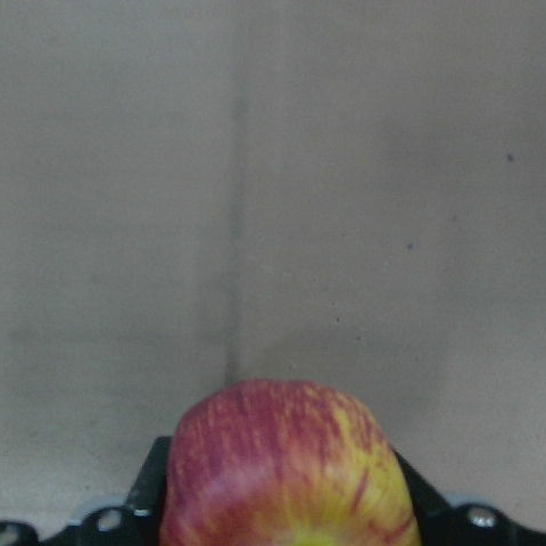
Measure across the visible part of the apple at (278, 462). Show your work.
Physical size ≈ 5.7 cm
Opposite edges: (168, 462), (397, 462)
Size in the image = 397 - 168 = 229 px
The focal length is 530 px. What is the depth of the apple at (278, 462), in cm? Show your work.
Depth = focal length * physical size / size in the image = 530 * 5.7 / 229 = 13.2 cm
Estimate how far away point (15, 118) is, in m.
0.19
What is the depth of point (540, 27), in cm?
18.6
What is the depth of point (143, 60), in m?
0.19
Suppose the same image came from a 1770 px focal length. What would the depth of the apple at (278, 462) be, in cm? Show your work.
Depth = focal length * physical size / size in the image = 1770 * 5.7 / 229 = 44.1 cm
